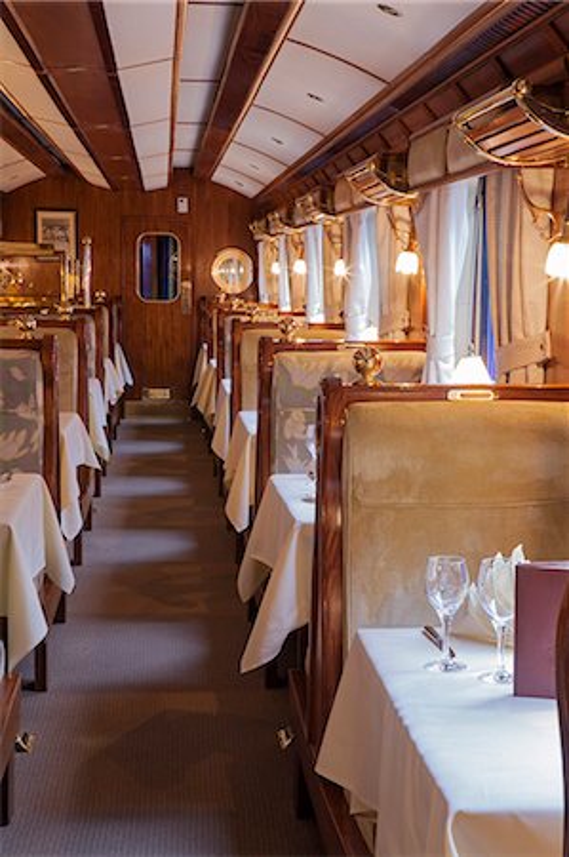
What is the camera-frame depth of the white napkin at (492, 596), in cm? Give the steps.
Opposite edges: (516, 546), (499, 648)
Physical size across the view ≈ 21.1 cm
Size in pixels = √((516 − 499)² + (648 − 546)²) = 103 px
Focal length ≈ 1140 px
Distance from the camera = focal length × physical size / size in pixels = 1140 × 21.1 / 103 = 233.5 cm
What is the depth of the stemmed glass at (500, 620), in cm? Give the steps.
Opposite edges: (497, 553), (496, 684)
Physical size across the view ≈ 24.2 cm
Size in pixels = √((497 − 496)² + (684 − 553)²) = 131 px
Distance from the camera = focal length × physical size / size in pixels = 1140 × 24.2 / 131 = 210.6 cm
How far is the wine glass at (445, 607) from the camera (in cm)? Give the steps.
Opposite edges: (447, 555), (447, 672)
Physical size across the view ≈ 21.7 cm
Size in pixels = 672 − 555 = 117 px
Distance from the camera = focal length × physical size / size in pixels = 1140 × 21.7 / 117 = 211.4 cm
